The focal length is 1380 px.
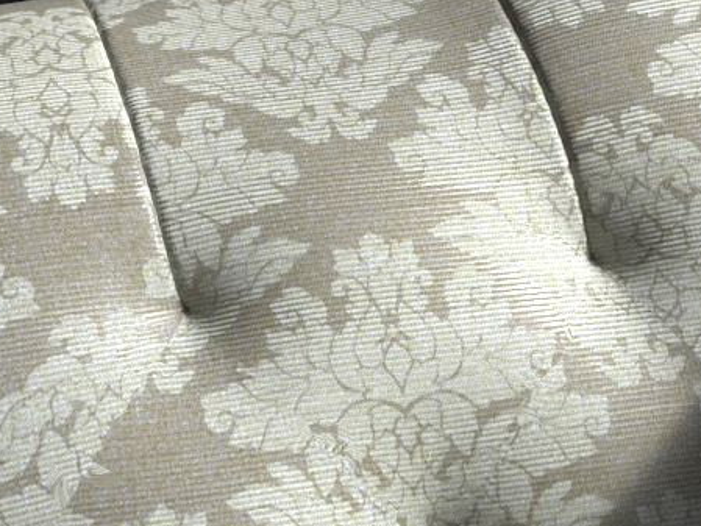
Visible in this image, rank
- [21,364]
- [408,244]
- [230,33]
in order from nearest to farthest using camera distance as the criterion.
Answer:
[21,364]
[408,244]
[230,33]

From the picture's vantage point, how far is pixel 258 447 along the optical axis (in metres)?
0.66

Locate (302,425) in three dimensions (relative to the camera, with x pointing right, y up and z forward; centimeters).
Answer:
(-2, -8, 66)

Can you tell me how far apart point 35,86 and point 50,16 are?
3.1 inches

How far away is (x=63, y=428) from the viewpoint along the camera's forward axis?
2.12 feet

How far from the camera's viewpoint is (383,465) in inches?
26.4

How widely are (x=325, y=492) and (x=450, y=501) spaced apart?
7 centimetres

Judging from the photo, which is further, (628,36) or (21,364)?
(628,36)

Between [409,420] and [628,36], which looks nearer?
[409,420]

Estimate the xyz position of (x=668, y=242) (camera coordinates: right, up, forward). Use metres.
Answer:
(0.17, 0.01, 0.71)

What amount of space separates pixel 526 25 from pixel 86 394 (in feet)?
1.00

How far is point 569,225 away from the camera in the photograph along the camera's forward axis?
724 millimetres

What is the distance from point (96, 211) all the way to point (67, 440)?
4.5 inches

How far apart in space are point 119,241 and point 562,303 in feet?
0.74

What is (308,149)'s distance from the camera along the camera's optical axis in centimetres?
71

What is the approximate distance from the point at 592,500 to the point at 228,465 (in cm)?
18

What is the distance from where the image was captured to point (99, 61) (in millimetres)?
737

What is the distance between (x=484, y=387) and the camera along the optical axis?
681 millimetres

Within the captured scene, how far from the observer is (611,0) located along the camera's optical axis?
746 millimetres

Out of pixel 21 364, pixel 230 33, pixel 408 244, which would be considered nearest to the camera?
pixel 21 364

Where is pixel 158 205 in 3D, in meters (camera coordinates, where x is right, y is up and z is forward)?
(-0.09, 0.03, 0.69)

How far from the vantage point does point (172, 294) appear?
2.27 ft

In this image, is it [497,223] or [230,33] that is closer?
[497,223]
